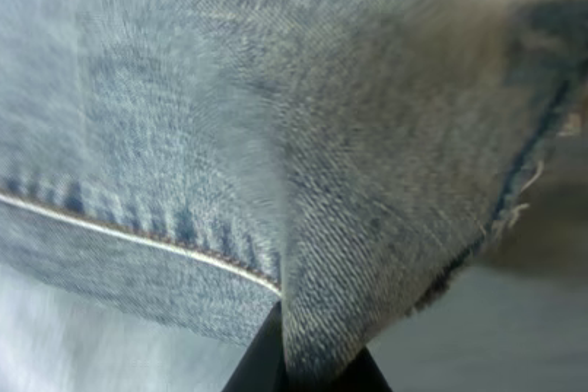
fingertip offset to the denim at pixel <209, 99>:
left 3 centimetres, then up 3 centimetres, then forward 6 centimetres
